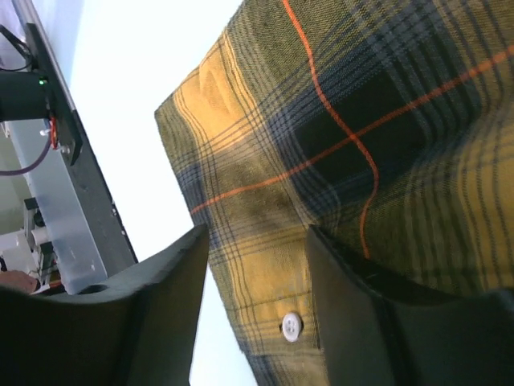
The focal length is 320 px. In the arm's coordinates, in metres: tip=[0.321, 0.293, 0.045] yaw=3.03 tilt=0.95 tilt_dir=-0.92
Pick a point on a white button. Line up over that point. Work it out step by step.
White button: at (291, 325)
Spot straight below the gripper: (271, 225)
Gap right in the image: about 0.018 m
Gap up in the image: about -0.046 m
Image right, in the arm's axes = (cos(yaw), sin(yaw)) = (cos(3.03), sin(3.03)) = (-0.994, 0.111)
Image up, in the arm's axes = (-sin(yaw), cos(yaw)) = (-0.111, -0.994)
Move = gap right * image right + gap up * image up = 0.018 * (-0.994, 0.111) + (-0.046) * (-0.111, -0.994) = (-0.013, 0.048) m
Target = tip + move = (0.321, 0.293) + (-0.013, 0.048) = (0.308, 0.341) m
Length of the move = sqrt((-0.013)^2 + 0.048^2) = 0.050 m
Lined up to begin with (within 0.02 m)? 0.050 >= 0.02, so no
